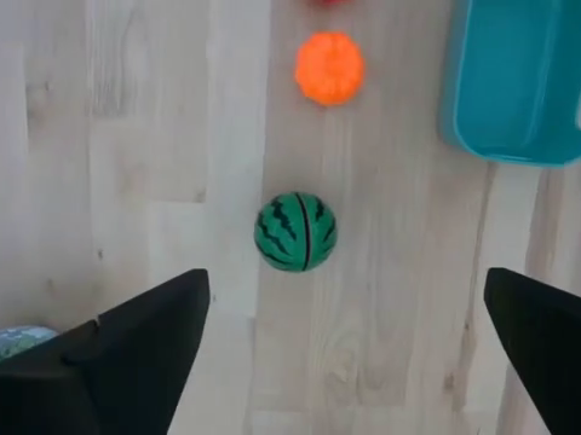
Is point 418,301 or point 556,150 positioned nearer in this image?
point 556,150

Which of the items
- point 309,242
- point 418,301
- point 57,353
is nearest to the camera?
point 57,353

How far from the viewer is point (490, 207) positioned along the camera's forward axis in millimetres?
328

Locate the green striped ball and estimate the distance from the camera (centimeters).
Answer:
(297, 230), 27.3 centimeters

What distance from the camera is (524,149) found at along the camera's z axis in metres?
0.312

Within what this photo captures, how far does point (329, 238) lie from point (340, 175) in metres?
0.067

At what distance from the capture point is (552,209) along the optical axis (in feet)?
1.075

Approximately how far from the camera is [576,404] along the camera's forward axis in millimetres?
72

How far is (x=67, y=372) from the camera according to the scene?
57mm

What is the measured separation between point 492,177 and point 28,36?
15.30 inches

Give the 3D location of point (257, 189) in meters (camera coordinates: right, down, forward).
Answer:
(-0.027, -0.024, 0.330)

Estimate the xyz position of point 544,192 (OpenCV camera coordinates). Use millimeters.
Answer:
(221, -22, 325)

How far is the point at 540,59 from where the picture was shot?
1.003 feet

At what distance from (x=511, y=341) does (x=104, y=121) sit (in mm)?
326

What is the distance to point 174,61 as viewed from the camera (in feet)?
1.033

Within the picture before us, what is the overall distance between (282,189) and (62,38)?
0.676 feet

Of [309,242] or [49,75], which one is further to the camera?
[49,75]

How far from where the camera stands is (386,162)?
32.5 cm
